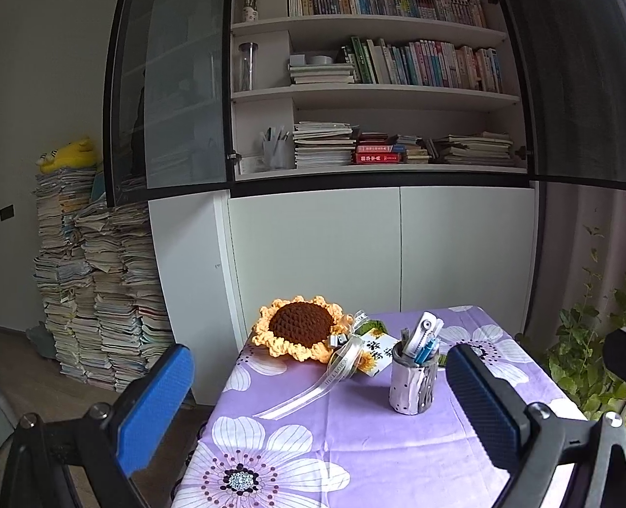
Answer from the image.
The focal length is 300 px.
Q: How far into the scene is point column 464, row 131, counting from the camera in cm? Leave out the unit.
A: 109.8
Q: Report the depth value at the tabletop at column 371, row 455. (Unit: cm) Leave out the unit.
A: 32.2
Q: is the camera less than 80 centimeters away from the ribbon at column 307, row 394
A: yes
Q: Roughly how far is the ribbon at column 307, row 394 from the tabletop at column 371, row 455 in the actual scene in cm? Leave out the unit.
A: 16.7
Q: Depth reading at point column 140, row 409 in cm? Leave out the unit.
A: 7.0
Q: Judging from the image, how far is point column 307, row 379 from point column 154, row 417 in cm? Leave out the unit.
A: 46.4
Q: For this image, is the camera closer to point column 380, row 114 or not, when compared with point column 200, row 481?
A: no
